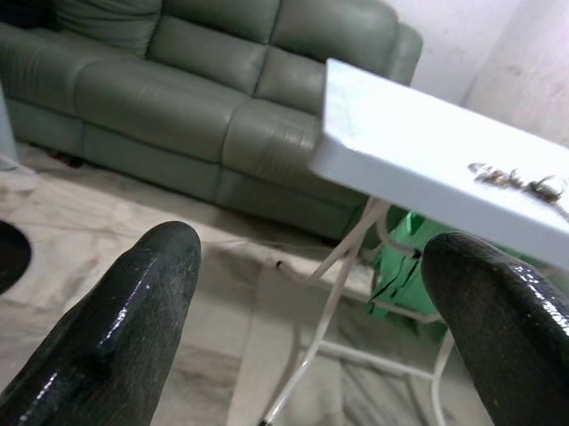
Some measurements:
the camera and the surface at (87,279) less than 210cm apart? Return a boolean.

true

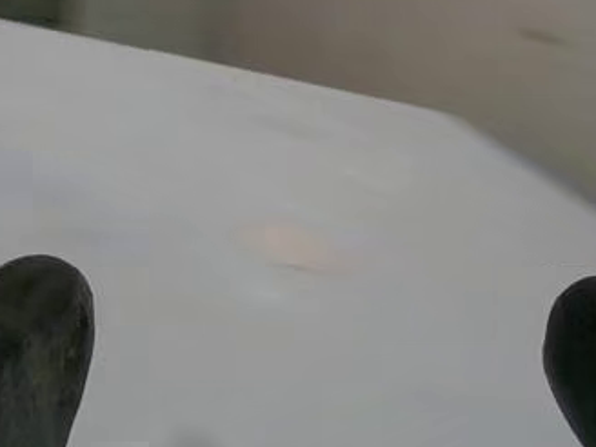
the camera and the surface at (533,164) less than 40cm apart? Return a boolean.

false

